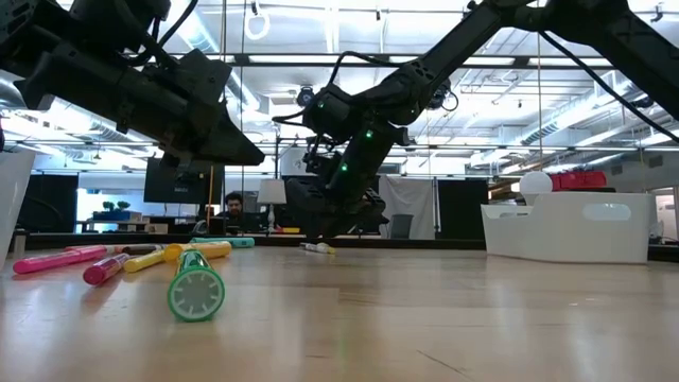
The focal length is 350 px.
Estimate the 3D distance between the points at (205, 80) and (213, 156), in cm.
11.2
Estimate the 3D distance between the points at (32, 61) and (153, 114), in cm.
11.6
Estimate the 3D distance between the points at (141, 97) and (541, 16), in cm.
51.9
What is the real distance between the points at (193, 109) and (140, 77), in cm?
8.7
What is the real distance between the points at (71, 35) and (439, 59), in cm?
40.3
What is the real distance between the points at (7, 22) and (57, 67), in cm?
7.2
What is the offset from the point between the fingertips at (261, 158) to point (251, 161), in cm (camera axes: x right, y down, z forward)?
-1.1, 0.4, -0.3
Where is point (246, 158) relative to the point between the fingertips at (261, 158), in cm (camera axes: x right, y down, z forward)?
-1.2, 0.2, -1.9
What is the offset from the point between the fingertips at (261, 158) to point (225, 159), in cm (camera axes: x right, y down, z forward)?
-3.7, 0.3, -1.7
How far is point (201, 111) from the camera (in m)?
0.291
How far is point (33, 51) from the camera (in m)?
0.317
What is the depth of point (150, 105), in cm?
32.9
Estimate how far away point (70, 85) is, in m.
0.305
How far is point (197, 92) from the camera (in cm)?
28.7
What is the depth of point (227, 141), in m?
0.371
